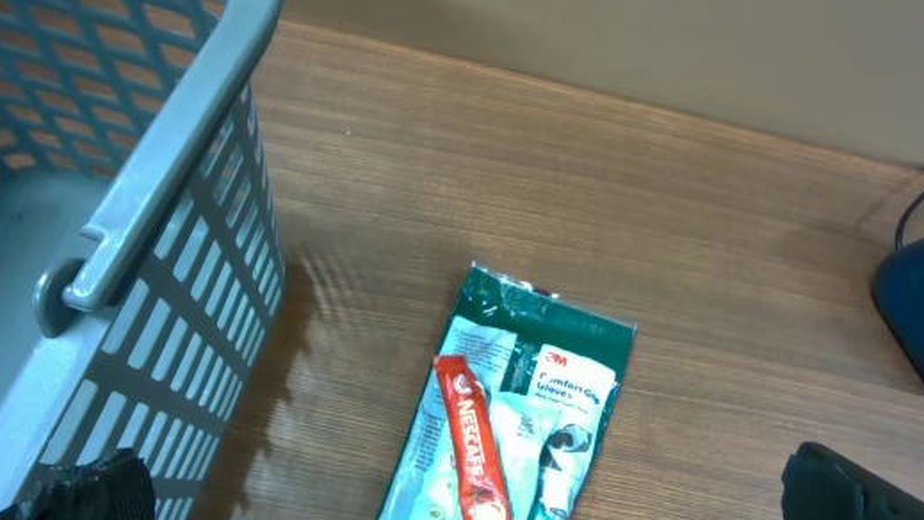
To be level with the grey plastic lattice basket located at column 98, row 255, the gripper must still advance 7 cm.
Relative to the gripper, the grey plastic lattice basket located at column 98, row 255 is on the left.
